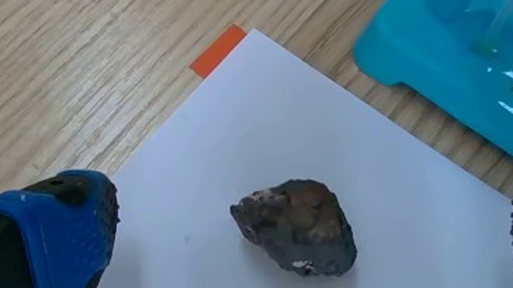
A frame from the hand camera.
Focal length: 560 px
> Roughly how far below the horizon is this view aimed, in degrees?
63
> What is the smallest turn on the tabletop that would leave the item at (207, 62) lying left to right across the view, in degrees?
54
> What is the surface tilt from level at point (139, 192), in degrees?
0
